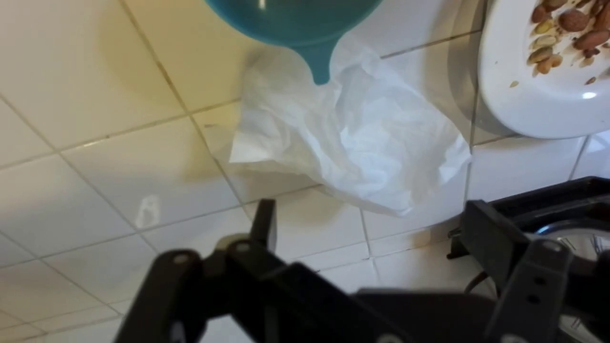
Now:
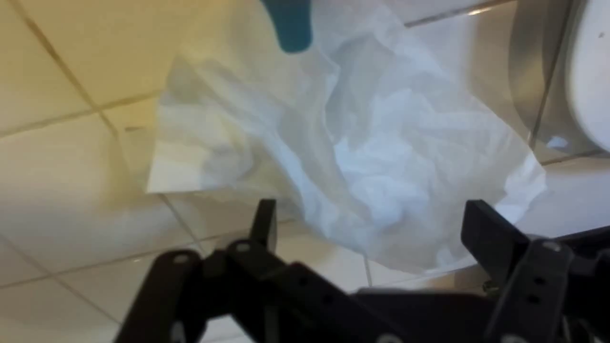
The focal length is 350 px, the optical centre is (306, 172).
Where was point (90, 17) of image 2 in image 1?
[194, 60]
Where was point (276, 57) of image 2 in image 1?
[303, 79]
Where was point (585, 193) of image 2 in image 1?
[517, 163]
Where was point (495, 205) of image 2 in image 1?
[441, 167]
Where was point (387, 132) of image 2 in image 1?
[372, 123]
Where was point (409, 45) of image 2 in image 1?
[384, 69]
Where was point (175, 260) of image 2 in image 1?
on the gripper
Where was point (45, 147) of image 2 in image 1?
[152, 139]
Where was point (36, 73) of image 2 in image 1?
[157, 92]
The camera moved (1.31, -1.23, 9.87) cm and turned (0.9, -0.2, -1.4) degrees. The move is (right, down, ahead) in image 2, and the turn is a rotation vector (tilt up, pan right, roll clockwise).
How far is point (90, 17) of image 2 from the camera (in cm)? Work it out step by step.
Same point in image 1: (194, 60)
Lens distortion: small
Corrected for the turn = (194, 60) rotated by (-0.9, 0.2, 1.4) degrees = (199, 63)
Parallax in x = 199 - 90 = 109 px
Pixels from centre = 199 - 306 = -107 px
Depth = (focal length · move right - pixels from centre · move ahead) / parallax = (350 · 1.31 - (-107) · 9.87) / 109 = (458.5 - (-1056.09)) / 109 = 1514.59 / 109 = 13.9 cm
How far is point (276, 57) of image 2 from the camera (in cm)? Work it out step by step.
Same point in image 1: (303, 79)
Lens distortion: small
Corrected for the turn = (303, 79) rotated by (-0.9, 0.2, 1.4) degrees = (306, 85)
Parallax in x = 306 - 276 = 30 px
Pixels from centre = 306 - 306 = 0 px
Depth = (focal length · move right - pixels from centre · move ahead) / parallax = (350 · 1.31 - 0 · 9.87) / 30 = (458.5 - 0) / 30 = 458.5 / 30 = 15.3 cm
